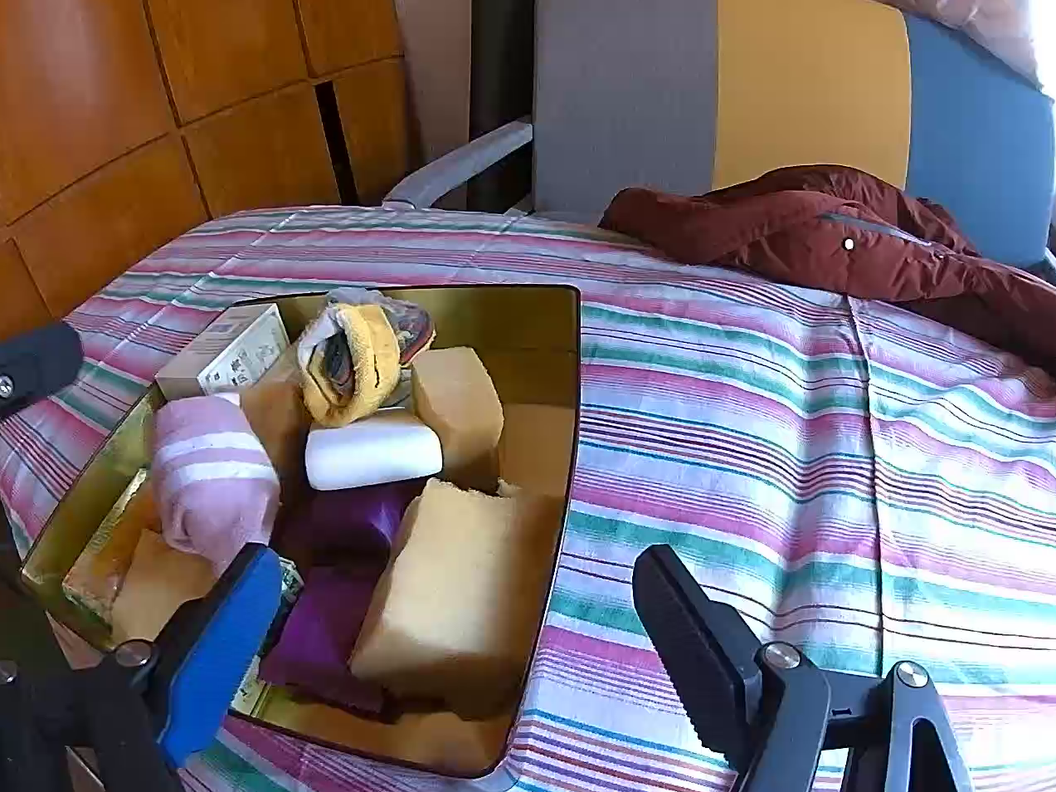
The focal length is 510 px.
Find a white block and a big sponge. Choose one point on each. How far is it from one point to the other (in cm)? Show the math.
White block: pixel (373, 458), depth: about 21.1 cm
Big sponge: pixel (459, 589), depth: about 16.7 cm
Gap across the image: about 5.4 cm
Depth gap = 21.1 - 16.7 = 4.4 cm
Distance = sqrt(gap across the image^2 + depth gap^2) = sqrt(5.4^2 + 4.4^2) = 7.0 cm
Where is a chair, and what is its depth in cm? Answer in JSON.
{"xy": [708, 91], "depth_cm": 71.1}
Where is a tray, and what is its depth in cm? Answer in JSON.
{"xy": [546, 357], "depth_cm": 34.0}
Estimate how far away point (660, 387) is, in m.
0.300
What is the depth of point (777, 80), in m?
0.625
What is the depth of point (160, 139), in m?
0.739
